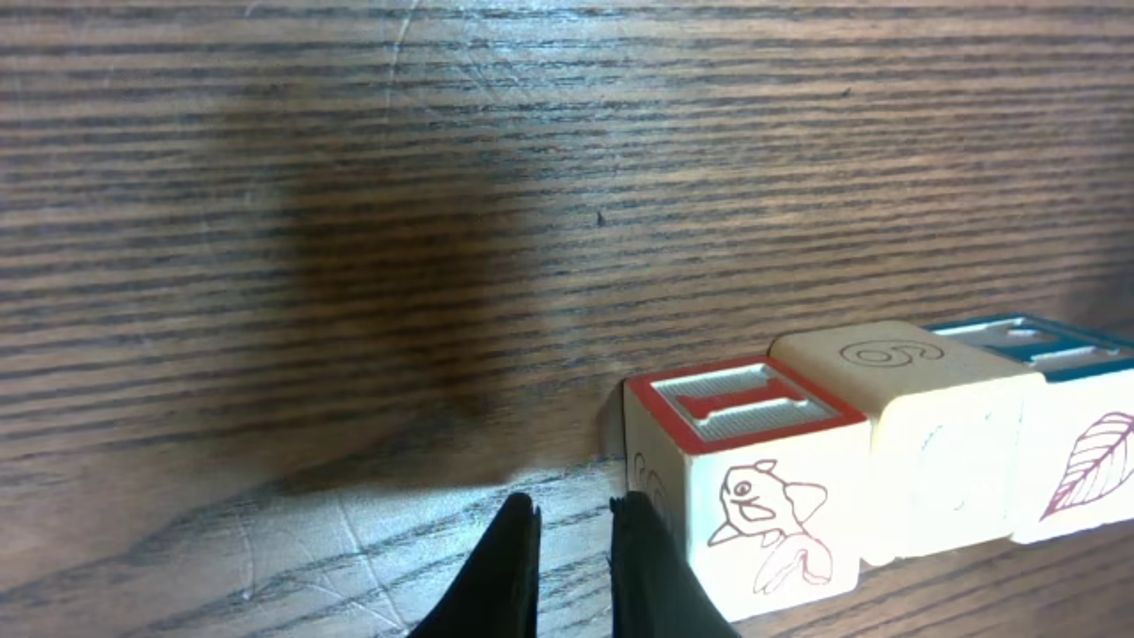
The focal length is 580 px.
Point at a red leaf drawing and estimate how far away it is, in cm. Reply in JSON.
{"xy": [1101, 468], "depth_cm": 9.7}
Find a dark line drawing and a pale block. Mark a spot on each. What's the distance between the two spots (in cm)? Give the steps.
Dark line drawing: pixel (769, 505), depth: about 8.3 cm
Pale block: pixel (939, 392), depth: about 8.5 cm
Difference across the image: about 3.1 cm
Depth difference = 8.5 - 8.3 = 0.2 cm
Total distance = sqrt(difference across the image^2 + depth difference^2) = sqrt(3.1^2 + 0.2^2) = 3.1 cm
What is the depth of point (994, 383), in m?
0.09
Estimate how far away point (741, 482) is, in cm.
8.1
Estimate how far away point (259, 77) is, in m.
0.08
